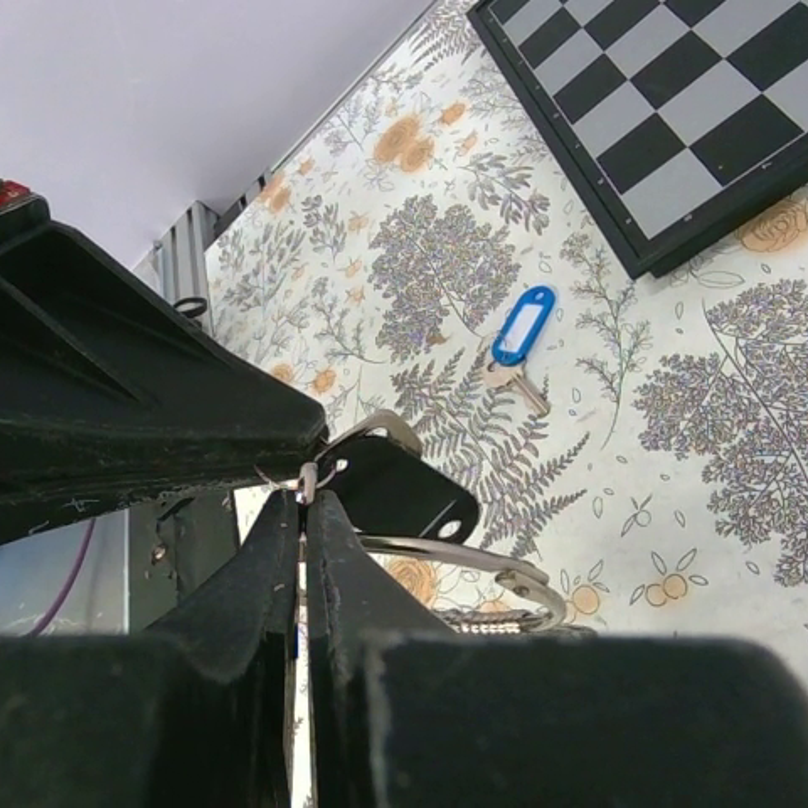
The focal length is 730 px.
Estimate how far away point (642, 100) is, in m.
0.374
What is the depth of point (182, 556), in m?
0.532
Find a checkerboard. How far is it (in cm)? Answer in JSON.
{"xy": [701, 100], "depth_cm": 34.7}
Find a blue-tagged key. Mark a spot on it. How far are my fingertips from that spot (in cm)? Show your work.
Where the fingertips would meet: pixel (304, 502), depth ≈ 14.9 cm
Blue-tagged key: pixel (526, 318), depth ≈ 39.3 cm
Forward = object depth − fingertip depth = 39.3 − 14.9 = 24.4 cm
Right of the fingertips ≈ 11.8 cm
Down from the fingertips ≈ -6.9 cm
Distance = √(forward² + right² + down²) = √(24.4² + 11.8² + (-6.9)²) = 28.0 cm
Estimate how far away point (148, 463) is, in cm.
14.7
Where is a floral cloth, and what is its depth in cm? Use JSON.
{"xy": [754, 489], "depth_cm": 27.6}
